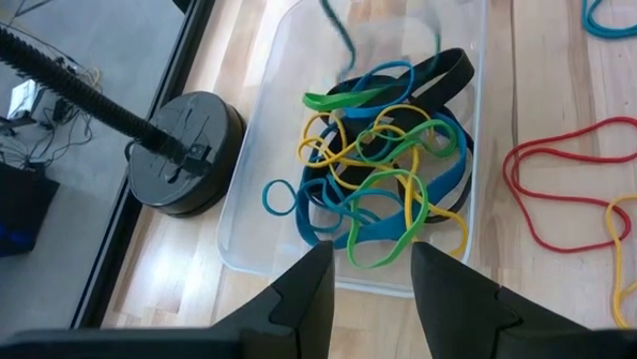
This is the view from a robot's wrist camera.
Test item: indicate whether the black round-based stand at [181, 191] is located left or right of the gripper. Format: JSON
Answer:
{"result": "left"}
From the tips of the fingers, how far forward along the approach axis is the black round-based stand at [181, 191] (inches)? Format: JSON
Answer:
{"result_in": 7.5}
